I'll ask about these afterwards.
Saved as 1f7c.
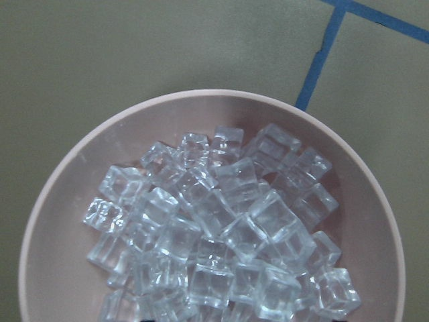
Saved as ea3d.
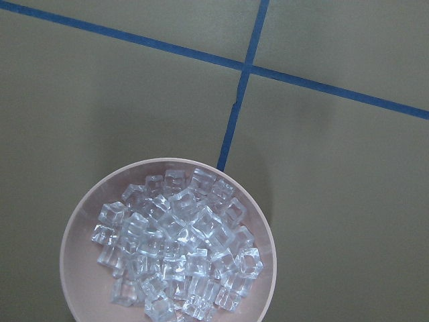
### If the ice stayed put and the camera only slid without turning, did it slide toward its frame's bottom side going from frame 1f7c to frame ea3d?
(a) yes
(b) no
(b)

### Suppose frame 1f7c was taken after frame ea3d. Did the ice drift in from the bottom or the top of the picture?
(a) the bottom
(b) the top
(a)

